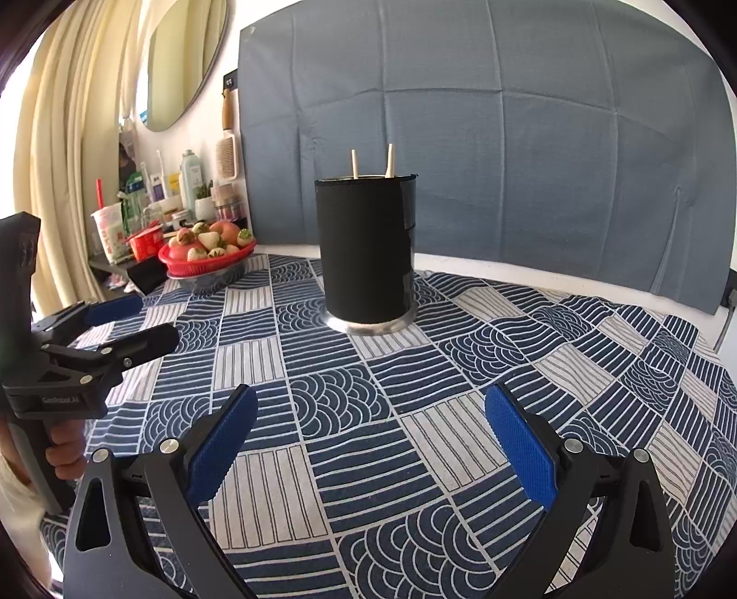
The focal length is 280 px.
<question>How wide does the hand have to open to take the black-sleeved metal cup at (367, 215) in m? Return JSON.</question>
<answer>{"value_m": 0.095}</answer>
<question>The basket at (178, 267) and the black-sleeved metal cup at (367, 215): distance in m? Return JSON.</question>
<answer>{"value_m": 0.312}</answer>
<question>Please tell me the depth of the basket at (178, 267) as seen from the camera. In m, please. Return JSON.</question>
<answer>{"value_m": 0.362}</answer>
